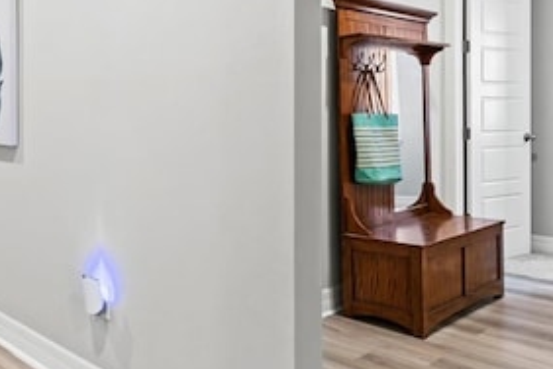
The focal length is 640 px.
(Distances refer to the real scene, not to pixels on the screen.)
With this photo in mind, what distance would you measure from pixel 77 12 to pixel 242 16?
87cm

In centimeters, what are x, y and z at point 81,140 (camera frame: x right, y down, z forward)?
(-74, -16, 232)

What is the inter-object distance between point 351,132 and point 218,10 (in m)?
1.84

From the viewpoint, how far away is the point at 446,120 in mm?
4481

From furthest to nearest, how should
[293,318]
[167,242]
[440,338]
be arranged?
[440,338] > [167,242] > [293,318]

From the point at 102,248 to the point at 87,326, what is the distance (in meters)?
0.33

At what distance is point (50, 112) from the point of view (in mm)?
2472

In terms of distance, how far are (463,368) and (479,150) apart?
2.05m

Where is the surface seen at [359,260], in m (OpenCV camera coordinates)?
(0.40, 0.37, 3.47)

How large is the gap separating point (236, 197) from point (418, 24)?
258 cm

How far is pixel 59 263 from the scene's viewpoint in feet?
8.18

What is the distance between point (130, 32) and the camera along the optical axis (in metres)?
2.09

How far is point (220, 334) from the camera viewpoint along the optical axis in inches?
75.4

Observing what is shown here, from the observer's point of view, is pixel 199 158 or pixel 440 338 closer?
pixel 199 158

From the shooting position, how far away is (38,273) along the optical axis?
2.62 meters

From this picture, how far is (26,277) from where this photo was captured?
2.70 metres

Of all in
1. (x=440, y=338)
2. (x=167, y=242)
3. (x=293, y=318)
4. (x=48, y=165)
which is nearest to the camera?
(x=293, y=318)

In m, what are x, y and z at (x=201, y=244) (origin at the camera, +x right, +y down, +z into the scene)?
(-0.23, 0.18, 1.94)

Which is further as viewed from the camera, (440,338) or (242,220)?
(440,338)

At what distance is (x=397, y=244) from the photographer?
3284 millimetres

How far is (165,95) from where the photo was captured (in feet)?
6.52

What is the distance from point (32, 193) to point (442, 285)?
80.5 inches

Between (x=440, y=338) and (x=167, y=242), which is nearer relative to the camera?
(x=167, y=242)
